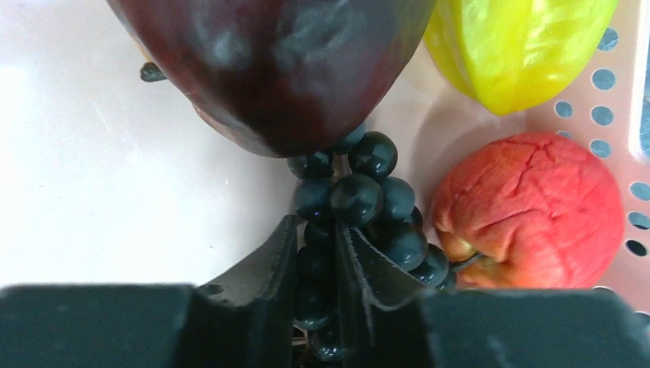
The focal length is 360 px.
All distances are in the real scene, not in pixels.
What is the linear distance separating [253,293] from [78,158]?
0.086m

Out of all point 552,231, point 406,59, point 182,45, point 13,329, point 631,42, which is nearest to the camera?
point 13,329

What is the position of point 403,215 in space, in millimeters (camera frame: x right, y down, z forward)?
(27, 11, 125)

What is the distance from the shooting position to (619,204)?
0.139 meters

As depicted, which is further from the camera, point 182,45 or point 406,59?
point 406,59

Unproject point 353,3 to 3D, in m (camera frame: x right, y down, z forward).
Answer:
(0.005, -0.034, 0.066)

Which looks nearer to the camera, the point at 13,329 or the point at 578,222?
the point at 13,329

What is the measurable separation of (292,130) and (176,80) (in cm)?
2.5

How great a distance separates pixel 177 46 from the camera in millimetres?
64

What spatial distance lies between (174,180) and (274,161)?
37 millimetres

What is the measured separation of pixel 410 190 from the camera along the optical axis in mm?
128

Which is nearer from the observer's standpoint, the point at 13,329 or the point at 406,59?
the point at 13,329

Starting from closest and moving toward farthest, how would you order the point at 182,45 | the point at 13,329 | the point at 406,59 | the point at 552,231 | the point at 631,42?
the point at 13,329 → the point at 182,45 → the point at 406,59 → the point at 631,42 → the point at 552,231

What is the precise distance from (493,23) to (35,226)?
0.514 ft

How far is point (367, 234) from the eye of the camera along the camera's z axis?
12.5 centimetres

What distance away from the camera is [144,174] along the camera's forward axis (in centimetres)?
12.4

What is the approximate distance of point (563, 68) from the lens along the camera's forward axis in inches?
4.28

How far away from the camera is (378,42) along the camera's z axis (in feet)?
0.241

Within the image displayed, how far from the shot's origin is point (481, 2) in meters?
0.094

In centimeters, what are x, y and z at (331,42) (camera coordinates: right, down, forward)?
(0.1, -2.7, 6.7)

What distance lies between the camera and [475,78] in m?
0.109

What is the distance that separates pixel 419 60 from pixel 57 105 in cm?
12.8

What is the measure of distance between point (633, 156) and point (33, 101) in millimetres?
204
